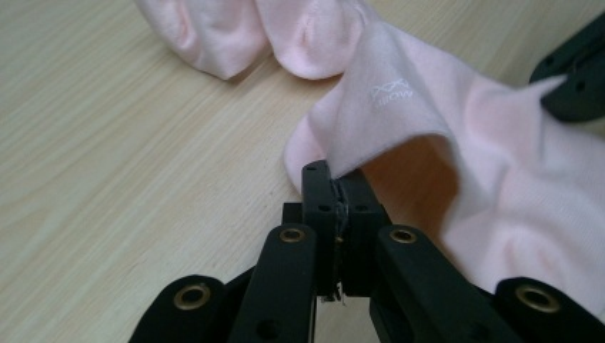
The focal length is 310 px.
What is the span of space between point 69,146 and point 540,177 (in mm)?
225

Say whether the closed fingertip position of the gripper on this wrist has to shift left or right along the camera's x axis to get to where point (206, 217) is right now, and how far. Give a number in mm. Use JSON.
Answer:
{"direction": "left", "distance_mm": 54}

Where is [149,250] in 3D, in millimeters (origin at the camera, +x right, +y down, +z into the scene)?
(-67, 35, 135)

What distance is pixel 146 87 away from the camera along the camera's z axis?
0.611ft

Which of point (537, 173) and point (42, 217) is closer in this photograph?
point (537, 173)

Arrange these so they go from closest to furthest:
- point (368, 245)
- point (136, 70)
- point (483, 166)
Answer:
1. point (368, 245)
2. point (483, 166)
3. point (136, 70)

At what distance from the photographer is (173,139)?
16.4 cm

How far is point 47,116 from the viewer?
182 mm

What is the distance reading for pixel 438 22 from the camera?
191mm

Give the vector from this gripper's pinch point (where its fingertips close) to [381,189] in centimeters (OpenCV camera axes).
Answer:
(2.1, 0.1, 1.1)

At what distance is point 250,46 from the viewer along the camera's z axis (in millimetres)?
168

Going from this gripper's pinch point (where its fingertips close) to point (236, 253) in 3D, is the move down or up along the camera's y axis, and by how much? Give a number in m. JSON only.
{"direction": "down", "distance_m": 0.028}

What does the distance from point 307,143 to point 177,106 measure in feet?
0.292

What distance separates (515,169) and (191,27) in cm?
17.0

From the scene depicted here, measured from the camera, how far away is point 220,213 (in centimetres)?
14.0

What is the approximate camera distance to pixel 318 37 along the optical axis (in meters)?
0.157

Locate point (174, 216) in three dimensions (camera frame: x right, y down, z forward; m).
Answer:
(-0.058, 0.021, 0.142)

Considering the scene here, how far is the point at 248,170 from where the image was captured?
0.150 metres

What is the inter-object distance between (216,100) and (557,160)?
160 mm

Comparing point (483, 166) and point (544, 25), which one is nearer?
point (483, 166)

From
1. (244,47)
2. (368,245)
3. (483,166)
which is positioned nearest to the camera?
(368,245)

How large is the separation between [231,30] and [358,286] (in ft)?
0.467

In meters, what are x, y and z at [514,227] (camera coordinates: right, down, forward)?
(0.066, 0.018, 0.095)

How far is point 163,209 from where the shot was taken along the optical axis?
0.144 meters

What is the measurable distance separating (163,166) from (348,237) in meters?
0.114

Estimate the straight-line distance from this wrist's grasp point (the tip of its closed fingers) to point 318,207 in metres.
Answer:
0.031

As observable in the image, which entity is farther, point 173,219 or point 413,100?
point 173,219
